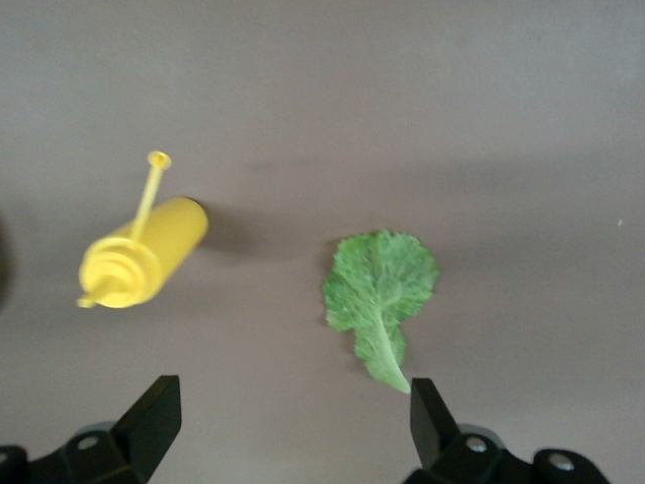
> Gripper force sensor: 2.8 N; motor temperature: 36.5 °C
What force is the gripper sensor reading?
The gripper force sensor reads 2.8 N.
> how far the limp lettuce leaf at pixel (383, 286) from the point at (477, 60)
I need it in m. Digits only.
0.227
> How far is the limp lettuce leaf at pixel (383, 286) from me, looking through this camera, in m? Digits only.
0.393
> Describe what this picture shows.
A yellow squeeze bottle lies on its side near a green lettuce leaf, with two black gripper fingers at the bottom of the view.
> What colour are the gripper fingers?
Black
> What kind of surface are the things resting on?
A plain grey surface
